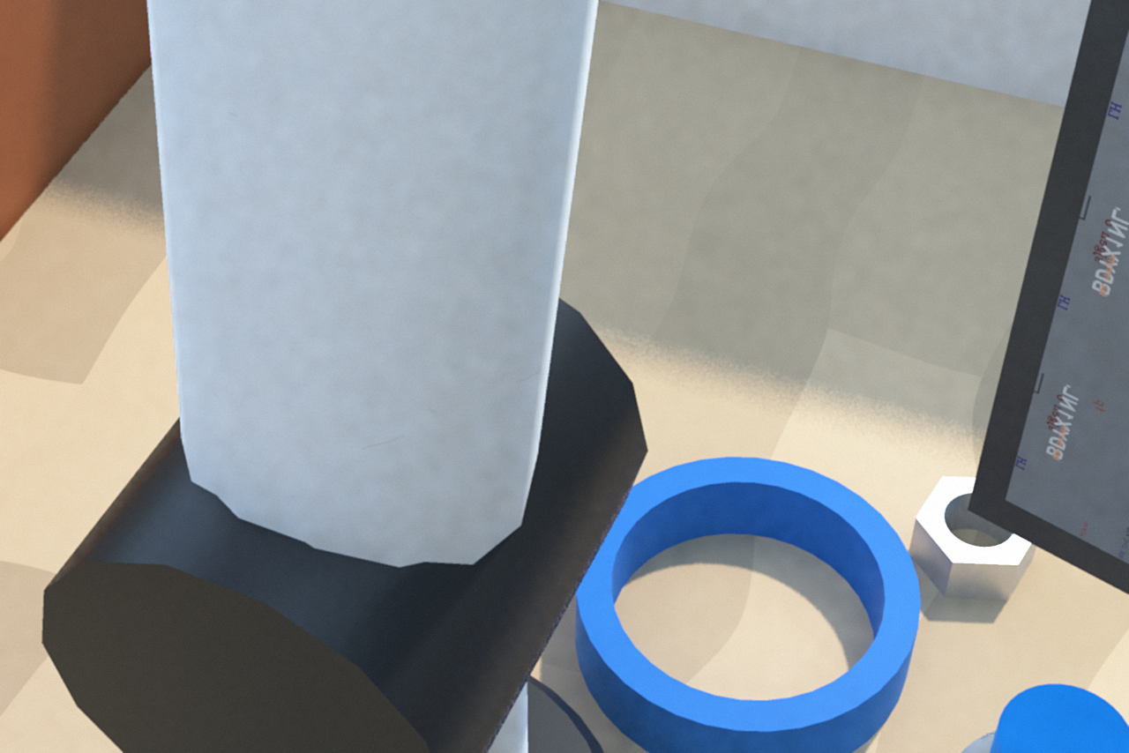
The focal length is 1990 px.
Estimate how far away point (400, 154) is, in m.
0.284
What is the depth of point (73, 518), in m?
0.600
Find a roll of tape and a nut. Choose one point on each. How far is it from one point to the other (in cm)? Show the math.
Roll of tape: pixel (781, 517), depth ≈ 58.8 cm
Nut: pixel (959, 558), depth ≈ 57.0 cm
Offset across the image ≈ 5.0 cm
Depth offset = 58.8 - 57.0 = 1.8 cm
Distance = √(offset across the image² + depth offset²) = √(5.0² + 1.8²) = 5.3 cm
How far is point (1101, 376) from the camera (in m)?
0.448
